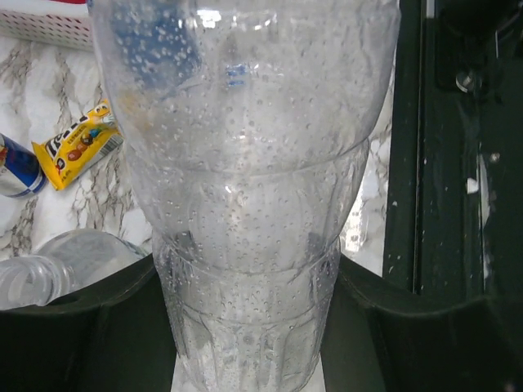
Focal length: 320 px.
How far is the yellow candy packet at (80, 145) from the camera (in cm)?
32.7
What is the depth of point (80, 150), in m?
0.336
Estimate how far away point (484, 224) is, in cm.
33.1
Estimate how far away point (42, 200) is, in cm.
34.6
